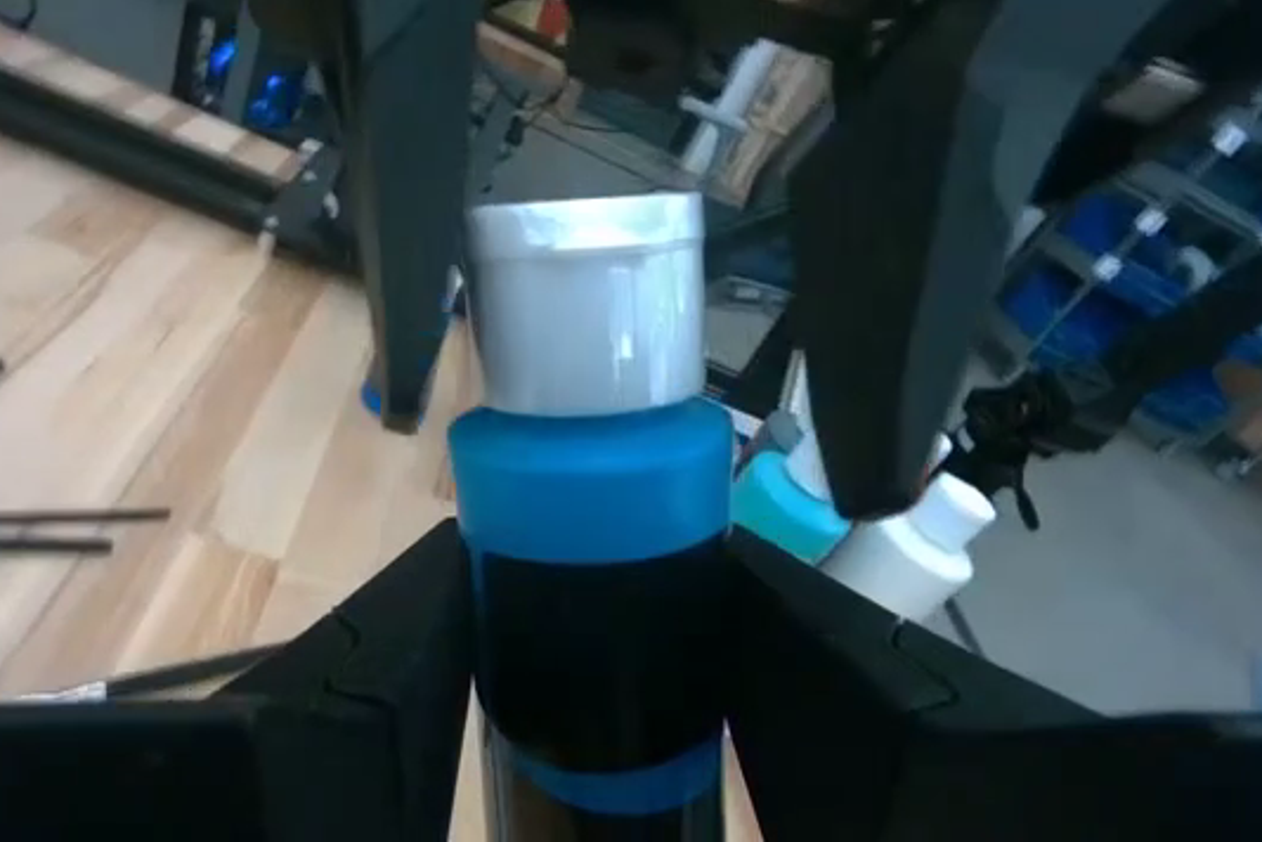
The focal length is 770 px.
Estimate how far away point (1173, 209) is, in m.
3.622
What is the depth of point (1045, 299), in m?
3.881
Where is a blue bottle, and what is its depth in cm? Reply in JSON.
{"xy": [781, 495], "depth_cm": 31.8}
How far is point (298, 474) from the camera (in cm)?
41.0
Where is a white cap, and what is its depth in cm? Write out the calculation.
Position in the image: (948, 519)
Edge pixels: (931, 540), (972, 488)
Apparent span = sqrt((972 - 931)^2 + (540 - 488)^2) = 66 px
Actual span ≈ 2.9 cm
Distance = focal length * actual span / apparent span = 770 * 2.9 / 66 = 33.8 cm
